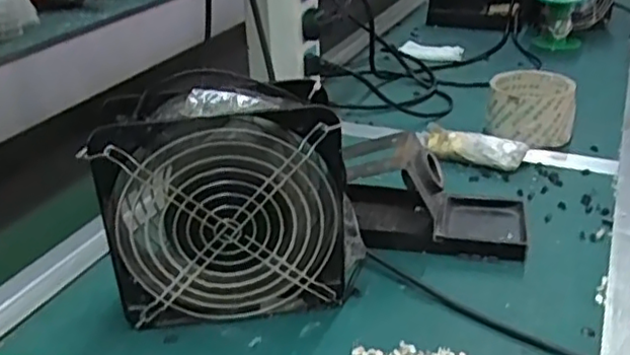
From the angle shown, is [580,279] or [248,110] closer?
[248,110]

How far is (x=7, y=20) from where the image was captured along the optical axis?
1101mm

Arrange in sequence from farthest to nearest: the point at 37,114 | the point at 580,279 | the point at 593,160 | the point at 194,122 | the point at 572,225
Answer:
the point at 37,114, the point at 593,160, the point at 572,225, the point at 580,279, the point at 194,122

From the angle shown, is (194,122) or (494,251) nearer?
(194,122)

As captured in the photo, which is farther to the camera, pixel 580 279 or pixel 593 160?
pixel 593 160

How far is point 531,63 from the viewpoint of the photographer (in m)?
0.90

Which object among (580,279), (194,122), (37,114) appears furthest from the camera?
(37,114)

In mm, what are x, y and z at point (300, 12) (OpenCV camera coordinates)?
(-15, -168, 667)

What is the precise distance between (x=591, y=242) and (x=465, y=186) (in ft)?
0.42

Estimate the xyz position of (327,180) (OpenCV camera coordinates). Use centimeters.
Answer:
(0.8, 0.2, 41.7)

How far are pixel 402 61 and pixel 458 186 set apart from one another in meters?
0.33

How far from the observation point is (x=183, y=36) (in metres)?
0.83

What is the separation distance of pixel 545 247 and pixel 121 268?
319 mm

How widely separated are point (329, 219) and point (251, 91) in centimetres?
9.8

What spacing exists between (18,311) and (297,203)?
0.22 m

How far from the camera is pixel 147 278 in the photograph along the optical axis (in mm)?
425

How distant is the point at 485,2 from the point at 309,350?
0.83 meters

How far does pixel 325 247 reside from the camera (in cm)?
43.5

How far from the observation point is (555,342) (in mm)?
413

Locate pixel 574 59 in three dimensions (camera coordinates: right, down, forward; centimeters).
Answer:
(37.8, -17.2, 95.1)

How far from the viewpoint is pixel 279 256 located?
42.8 centimetres

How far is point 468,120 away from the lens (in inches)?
29.61

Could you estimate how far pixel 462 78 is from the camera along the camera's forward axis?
33.65 inches
